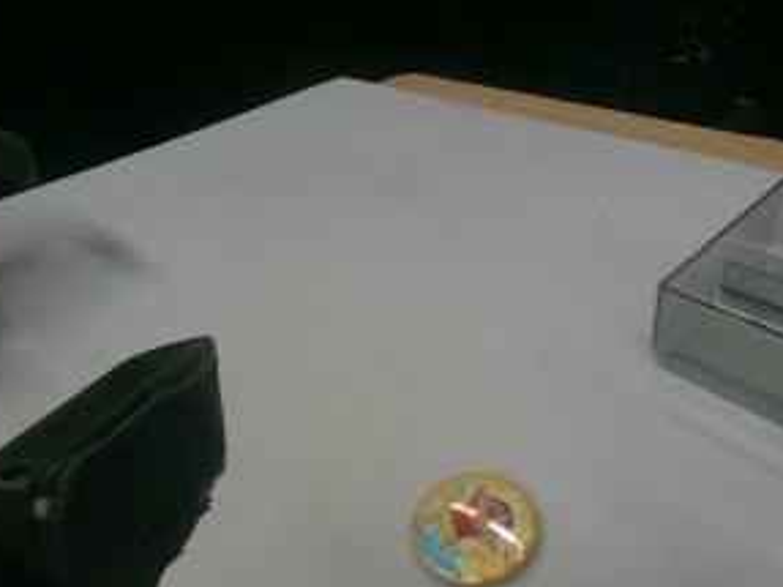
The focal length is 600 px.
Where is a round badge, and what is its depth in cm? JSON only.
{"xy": [476, 517], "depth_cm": 20.6}
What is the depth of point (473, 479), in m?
0.220
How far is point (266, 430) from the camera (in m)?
0.256
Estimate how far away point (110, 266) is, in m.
0.384
